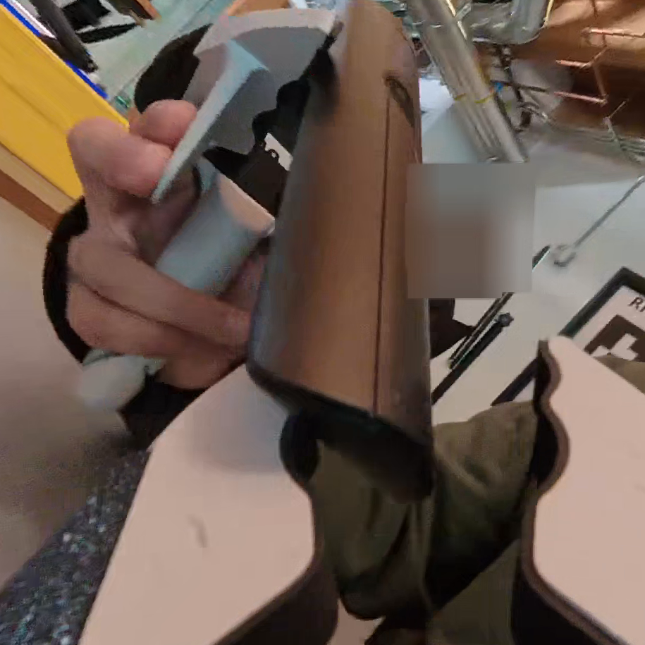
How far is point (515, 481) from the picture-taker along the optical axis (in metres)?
0.40

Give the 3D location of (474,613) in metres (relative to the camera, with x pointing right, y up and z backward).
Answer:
(0.099, -0.191, -0.339)

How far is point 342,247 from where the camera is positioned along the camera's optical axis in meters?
0.10

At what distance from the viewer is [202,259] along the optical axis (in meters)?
0.23

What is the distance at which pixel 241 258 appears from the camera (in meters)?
0.23

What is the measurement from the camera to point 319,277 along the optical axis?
0.10 metres

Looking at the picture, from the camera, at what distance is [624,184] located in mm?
3531

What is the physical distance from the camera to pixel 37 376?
33.3 cm

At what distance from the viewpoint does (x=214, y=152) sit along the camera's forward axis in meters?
0.23

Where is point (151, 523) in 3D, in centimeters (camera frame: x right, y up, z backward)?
(-2.2, -2.8, -8.1)

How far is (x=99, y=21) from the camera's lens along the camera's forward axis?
2.97 m

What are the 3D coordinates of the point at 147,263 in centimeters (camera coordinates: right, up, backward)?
(-6.1, 1.9, -22.9)
